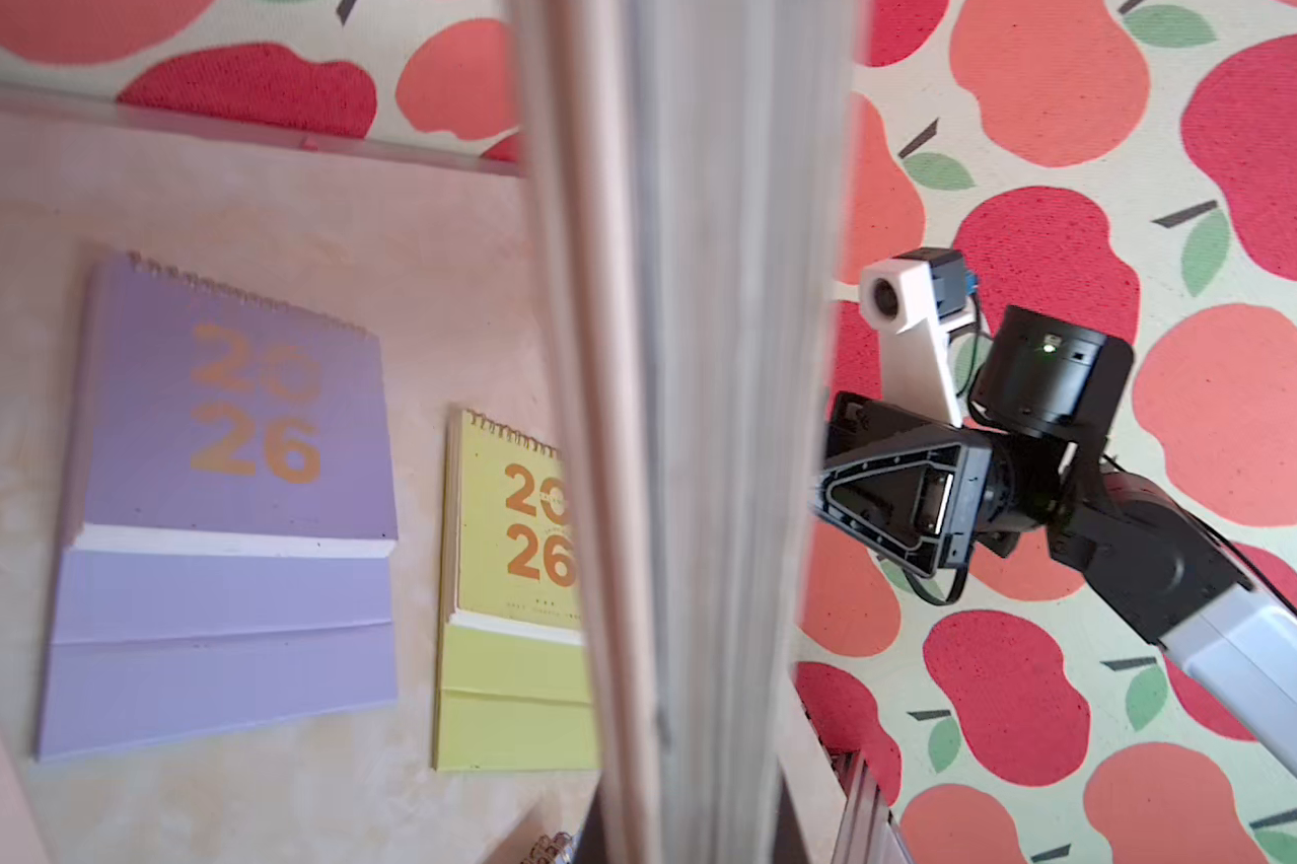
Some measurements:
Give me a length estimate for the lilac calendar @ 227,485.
218 mm

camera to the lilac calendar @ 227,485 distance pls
340 mm

